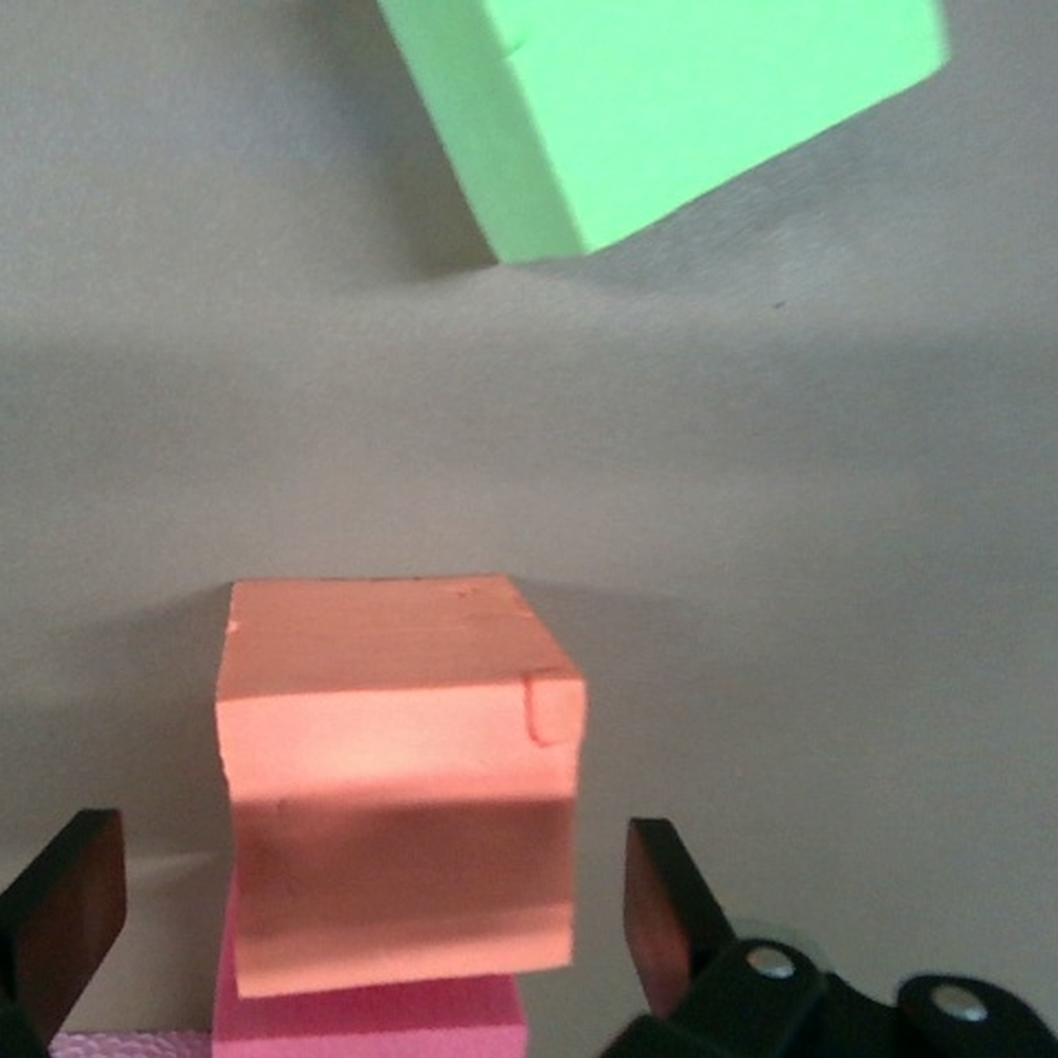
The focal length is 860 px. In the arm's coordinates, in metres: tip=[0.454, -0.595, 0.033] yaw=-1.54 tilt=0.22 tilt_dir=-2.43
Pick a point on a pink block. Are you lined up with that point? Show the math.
Pink block: pixel (463, 1015)
Where the gripper would land: (376, 861)
Offset right in the image ≈ 0.015 m
Offset up in the image ≈ -0.028 m
Image right, in the arm's axes = (cos(yaw), sin(yaw)) = (cos(-1.54), sin(-1.54)) = (0.031, -1.000)
Image up, in the arm's axes = (-sin(yaw), cos(yaw)) = (1.000, 0.031)
Move = offset right × image right + offset up × image up = 0.015 × (0.031, -1.000) + (-0.028) × (1.000, 0.031) = (-0.028, -0.016) m
New position = tip + move = (0.454, -0.595) + (-0.028, -0.016) = (0.426, -0.611) m
Distance to move = √((-0.028)² + (-0.016)²) = 0.032 m
Lined up (within 0.02 m)? 0.032 ≥ 0.02, so no
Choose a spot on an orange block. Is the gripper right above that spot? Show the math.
Orange block: pixel (402, 717)
Where the gripper would land: (376, 861)
Offset right in the image ≈ 0.004 m
Offset up in the image ≈ 0.040 m
Image right, in the arm's axes = (cos(yaw), sin(yaw)) = (cos(-1.54), sin(-1.54)) = (0.031, -1.000)
Image up, in the arm's axes = (-sin(yaw), cos(yaw)) = (1.000, 0.031)
Move = offset right × image right + offset up × image up = 0.004 × (0.031, -1.000) + 0.040 × (1.000, 0.031) = (0.040, -0.003) m
New position = tip + move = (0.454, -0.595) + (0.040, -0.003) = (0.494, -0.598) m
Distance to move = √(0.040² + (-0.003)²) = 0.040 m
Lined up (within 0.02 m)? 0.040 ≥ 0.02, so no
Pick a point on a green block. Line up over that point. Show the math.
Green block: pixel (587, 115)
Where the gripper would land: (376, 861)
Offset right in the image ≈ 0.032 m
Offset up in the image ≈ 0.129 m
Image right, in the arm's axes = (cos(yaw), sin(yaw)) = (cos(-1.54), sin(-1.54)) = (0.031, -1.000)
Image up, in the arm's axes = (-sin(yaw), cos(yaw)) = (1.000, 0.031)
Move = offset right × image right + offset up × image up = 0.032 × (0.031, -1.000) + 0.129 × (1.000, 0.031) = (0.130, -0.028) m
New position = tip + move = (0.454, -0.595) + (0.130, -0.028) = (0.584, -0.623) m
Distance to move = √(0.130² + (-0.028)²) = 0.133 m
Lined up to begin with (within 0.02 m)? 0.133 ≥ 0.02, so no
